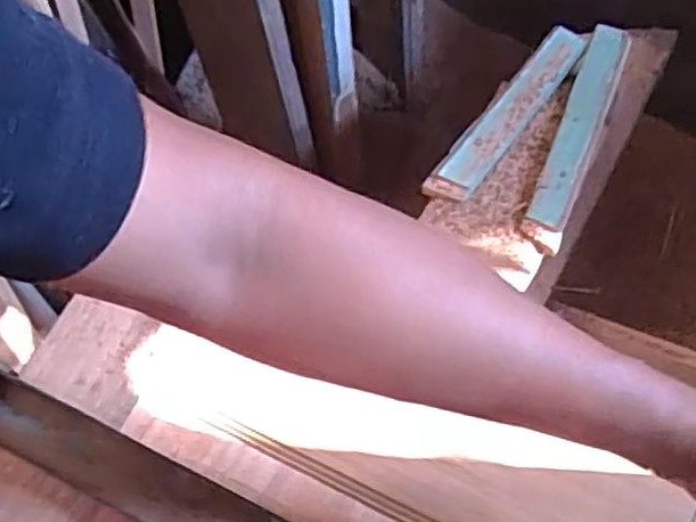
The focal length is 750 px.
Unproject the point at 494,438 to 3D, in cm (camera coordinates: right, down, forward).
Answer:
(10.9, 13.1, 53.8)

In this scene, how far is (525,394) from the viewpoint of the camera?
31.9 cm

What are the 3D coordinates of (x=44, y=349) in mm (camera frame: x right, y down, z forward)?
(-237, 73, 611)

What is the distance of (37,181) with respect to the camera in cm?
23.2

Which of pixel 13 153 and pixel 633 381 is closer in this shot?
pixel 13 153

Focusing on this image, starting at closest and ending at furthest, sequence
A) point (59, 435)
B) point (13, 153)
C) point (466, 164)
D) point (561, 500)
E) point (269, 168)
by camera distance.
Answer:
point (13, 153) → point (269, 168) → point (561, 500) → point (59, 435) → point (466, 164)

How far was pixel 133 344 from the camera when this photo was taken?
612 mm

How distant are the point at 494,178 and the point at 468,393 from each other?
0.527m

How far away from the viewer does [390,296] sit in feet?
1.006

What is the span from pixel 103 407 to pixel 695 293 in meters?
1.550

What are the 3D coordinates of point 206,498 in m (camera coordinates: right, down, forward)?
(-0.101, 0.171, 0.530)

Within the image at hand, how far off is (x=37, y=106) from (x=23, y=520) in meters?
0.425

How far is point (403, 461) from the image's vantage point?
542 mm

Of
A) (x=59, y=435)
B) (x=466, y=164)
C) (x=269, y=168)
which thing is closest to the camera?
(x=269, y=168)

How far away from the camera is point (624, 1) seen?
143.8cm

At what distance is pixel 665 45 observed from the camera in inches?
41.30

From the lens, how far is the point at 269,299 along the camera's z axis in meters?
0.301

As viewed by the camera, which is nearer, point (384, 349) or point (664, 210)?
point (384, 349)

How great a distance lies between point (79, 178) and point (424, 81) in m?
1.258

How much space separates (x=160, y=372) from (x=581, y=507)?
0.337 metres

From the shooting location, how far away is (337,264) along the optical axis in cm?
30.1

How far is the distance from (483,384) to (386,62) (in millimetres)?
1179

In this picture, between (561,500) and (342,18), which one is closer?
(561,500)
